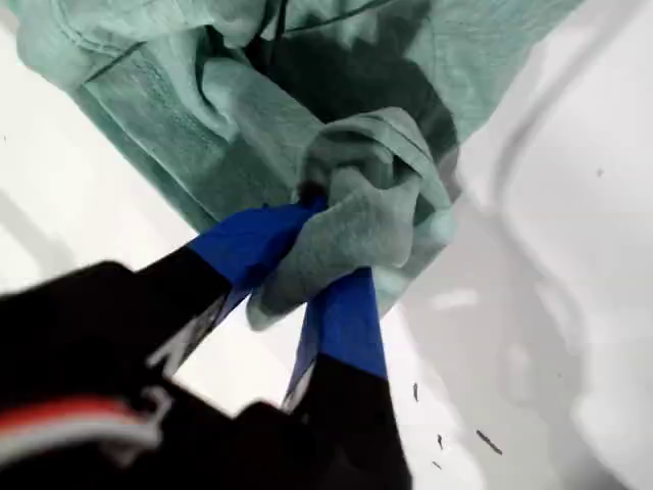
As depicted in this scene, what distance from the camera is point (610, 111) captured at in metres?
0.16

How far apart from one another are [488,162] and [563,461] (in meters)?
0.15

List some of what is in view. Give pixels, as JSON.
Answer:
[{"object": "t-shirt", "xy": [357, 218]}]

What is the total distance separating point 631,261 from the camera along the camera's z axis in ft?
0.59

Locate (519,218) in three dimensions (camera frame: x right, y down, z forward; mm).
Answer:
(74, -10, 188)

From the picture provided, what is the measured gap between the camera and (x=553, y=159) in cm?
17.4

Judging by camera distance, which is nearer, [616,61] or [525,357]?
[616,61]

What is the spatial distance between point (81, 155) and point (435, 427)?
0.24m

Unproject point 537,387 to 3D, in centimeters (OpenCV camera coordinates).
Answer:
(9.3, 6.2, 21.8)

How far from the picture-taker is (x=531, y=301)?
202 mm

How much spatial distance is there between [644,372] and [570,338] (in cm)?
2.8

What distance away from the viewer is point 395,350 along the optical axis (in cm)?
24.2

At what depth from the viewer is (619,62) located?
0.15 m

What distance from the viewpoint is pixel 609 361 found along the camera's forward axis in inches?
7.85

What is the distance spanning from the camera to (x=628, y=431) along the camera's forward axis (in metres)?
0.21

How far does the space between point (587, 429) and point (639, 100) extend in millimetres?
139

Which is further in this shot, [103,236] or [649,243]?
[103,236]

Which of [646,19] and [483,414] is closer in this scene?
[646,19]
